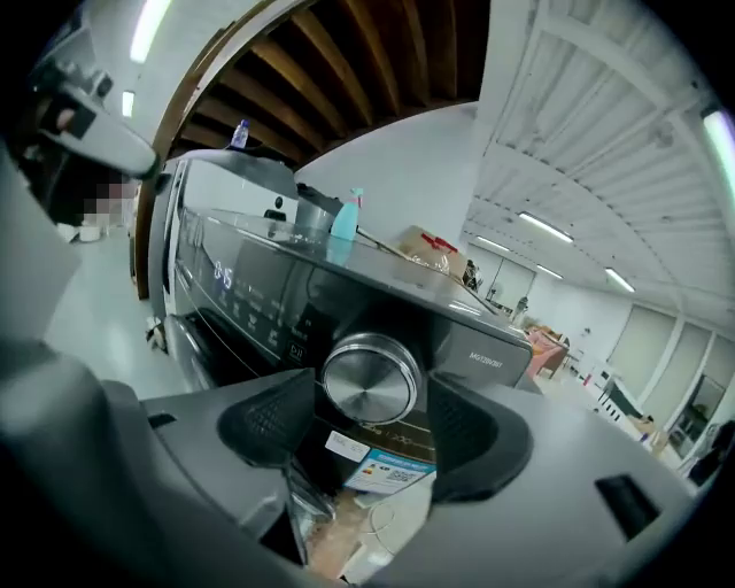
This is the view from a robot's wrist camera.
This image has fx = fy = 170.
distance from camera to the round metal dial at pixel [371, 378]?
9.9 cm

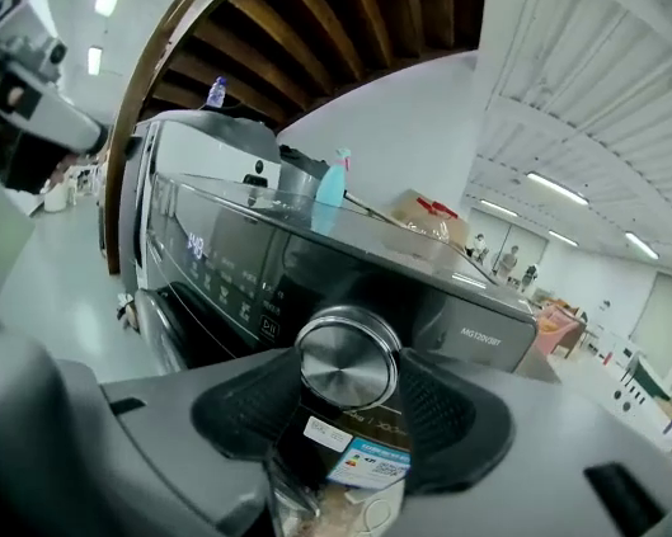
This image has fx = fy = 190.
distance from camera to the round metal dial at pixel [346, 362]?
9.6 cm

